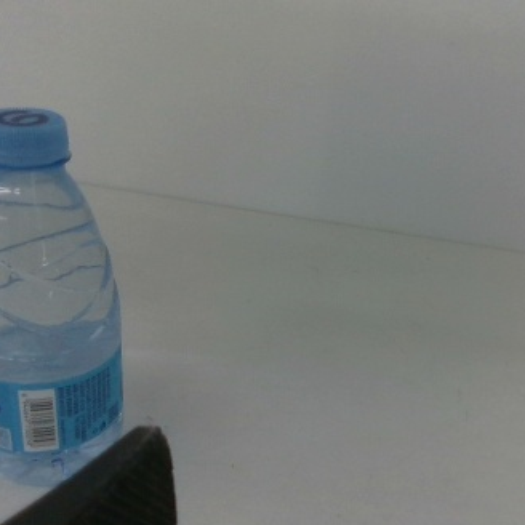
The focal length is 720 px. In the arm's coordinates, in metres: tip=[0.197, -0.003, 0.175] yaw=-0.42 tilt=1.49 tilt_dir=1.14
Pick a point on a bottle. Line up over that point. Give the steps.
Bottle: pixel (34, 287)
Spot straight below the gripper: below the image
Offset right in the image: about -0.129 m
Offset up in the image: about 0.166 m
Image right, in the arm's axes = (cos(yaw), sin(yaw)) = (cos(-0.42), sin(-0.42)) = (0.913, -0.408)
Image up, in the arm's axes = (-sin(yaw), cos(yaw)) = (0.408, 0.913)
Move = offset right * image right + offset up * image up = -0.129 * (0.913, -0.408) + 0.166 * (0.408, 0.913) = (-0.050, 0.204) m
Goal = tip + move = (0.197, -0.003) + (-0.050, 0.204) = (0.147, 0.201) m
Length of the move = sqrt((-0.050)^2 + 0.204^2) = 0.210 m
Already lined up (within 0.02 m)? 0.210 >= 0.02, so no
